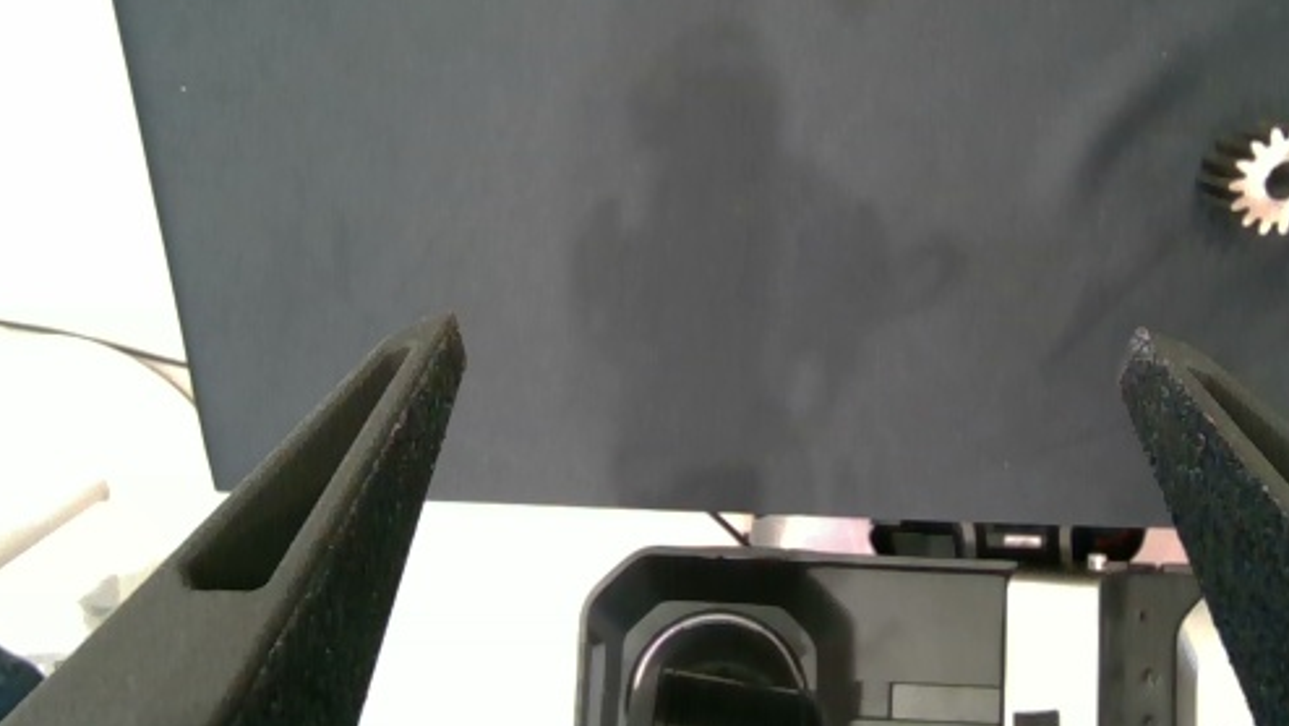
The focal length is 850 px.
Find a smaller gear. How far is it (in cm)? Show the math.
Position in the image: (1264, 178)
Edges: (1259, 134), (1285, 232)
Size in the image = sqrt((1285 - 1259)^2 + (232 - 134)^2) = 101 px
Physical size: about 4.0 cm
Distance from the camera = focal length * physical size / size in the image = 850 * 4.0 / 101 = 33.7 cm
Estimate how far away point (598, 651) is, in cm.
45.7
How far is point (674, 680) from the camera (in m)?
0.330
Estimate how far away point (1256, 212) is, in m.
0.332
